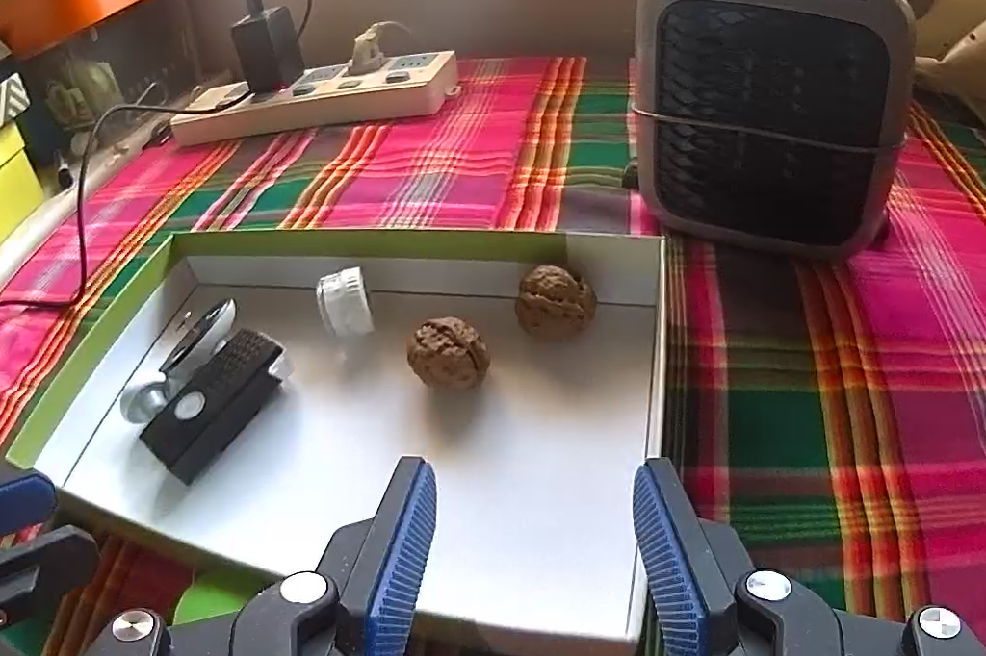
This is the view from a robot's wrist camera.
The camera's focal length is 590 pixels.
Query: Not the length, the width: how wide is the walnut located at (450, 359)?
Result: 1.1 inches.
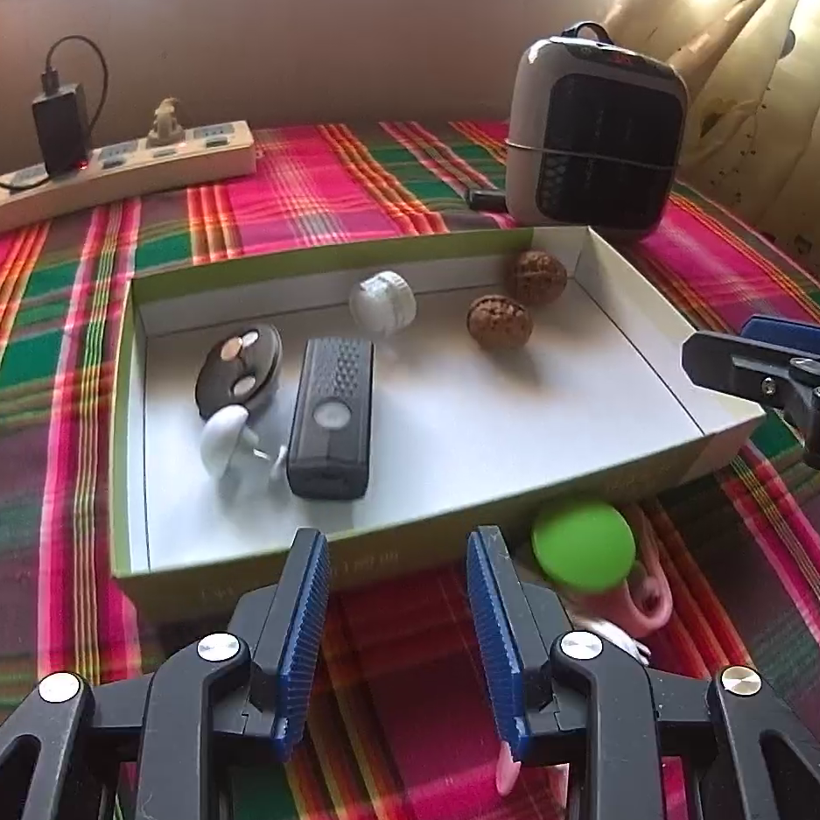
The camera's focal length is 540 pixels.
Query: Not the length, the width: how wide is the black remote located at (330, 440)?
Result: 1.0 inches.
